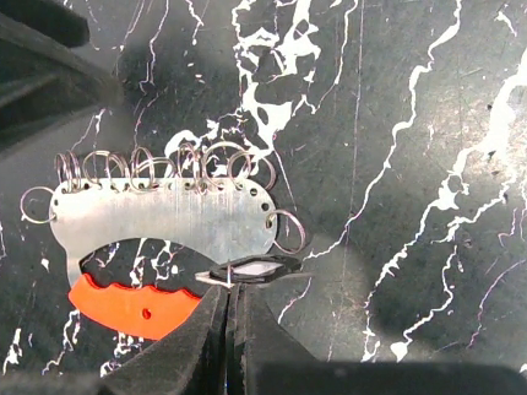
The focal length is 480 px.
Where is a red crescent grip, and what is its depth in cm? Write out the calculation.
Position in the image: (148, 312)
Opposite edges: (128, 334), (136, 288)
Size in pixels = √((136 − 128)² + (334 − 288)²) = 47 px
Actual size ≈ 2.8 cm
Distance = focal length × actual size ÷ size in pixels = 480 × 2.8 ÷ 47 = 28.6 cm
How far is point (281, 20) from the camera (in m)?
0.23
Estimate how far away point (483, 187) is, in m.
0.20
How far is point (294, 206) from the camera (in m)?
0.23
